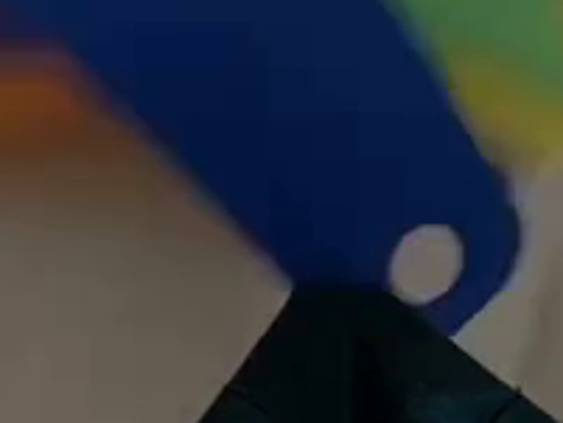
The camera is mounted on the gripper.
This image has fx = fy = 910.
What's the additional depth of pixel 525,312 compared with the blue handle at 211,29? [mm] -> 82 mm
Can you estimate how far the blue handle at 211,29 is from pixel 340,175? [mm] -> 22 mm
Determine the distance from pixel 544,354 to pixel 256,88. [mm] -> 103 mm
